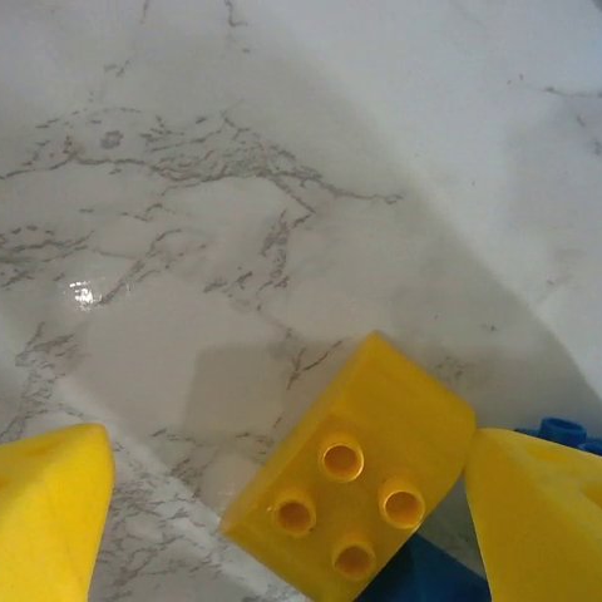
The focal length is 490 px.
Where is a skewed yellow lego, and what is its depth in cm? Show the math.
Location: (355, 482)
Edge pixels: (280, 573), (435, 380)
Size in the image = √((435 − 280)² + (573 − 380)²) = 248 px
Actual size ≈ 5.6 cm
Depth = focal length × actual size ÷ size in the image = 490 × 5.6 ÷ 248 = 11.1 cm
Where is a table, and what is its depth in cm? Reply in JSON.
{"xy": [200, 188], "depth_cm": 12.1}
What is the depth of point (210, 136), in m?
0.120
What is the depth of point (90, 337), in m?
0.127
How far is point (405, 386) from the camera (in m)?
0.111
